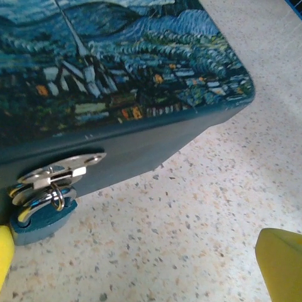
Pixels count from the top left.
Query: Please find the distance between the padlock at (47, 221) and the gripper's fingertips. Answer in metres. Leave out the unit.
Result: 0.034
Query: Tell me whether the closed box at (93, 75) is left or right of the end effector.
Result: left
